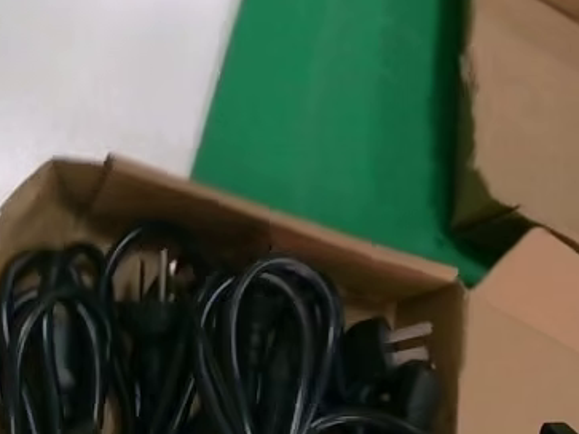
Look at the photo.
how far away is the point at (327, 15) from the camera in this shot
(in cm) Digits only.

40.3

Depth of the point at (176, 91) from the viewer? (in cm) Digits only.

33.9

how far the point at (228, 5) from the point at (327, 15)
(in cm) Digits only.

6.9

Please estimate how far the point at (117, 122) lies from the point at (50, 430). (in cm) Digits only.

15.3

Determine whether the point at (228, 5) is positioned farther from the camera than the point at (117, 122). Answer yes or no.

yes

